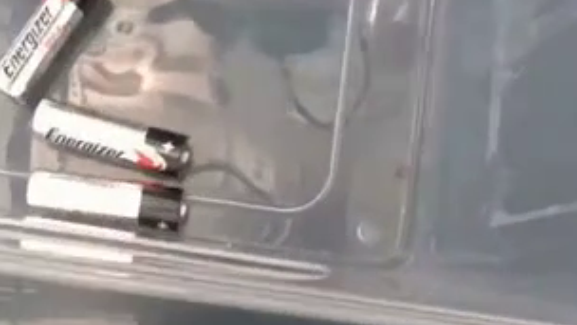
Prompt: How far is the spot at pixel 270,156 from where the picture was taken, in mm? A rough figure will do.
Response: About 221 millimetres.

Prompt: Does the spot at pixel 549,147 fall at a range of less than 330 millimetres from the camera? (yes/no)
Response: Yes.

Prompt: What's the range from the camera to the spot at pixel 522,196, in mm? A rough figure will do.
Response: About 232 millimetres.

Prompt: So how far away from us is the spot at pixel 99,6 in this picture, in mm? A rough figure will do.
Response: About 222 millimetres.

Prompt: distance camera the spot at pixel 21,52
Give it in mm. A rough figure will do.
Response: About 207 millimetres.

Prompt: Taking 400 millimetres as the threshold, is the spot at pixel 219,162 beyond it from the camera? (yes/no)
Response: No.

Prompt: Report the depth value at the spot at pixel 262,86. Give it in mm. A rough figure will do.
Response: About 225 millimetres.

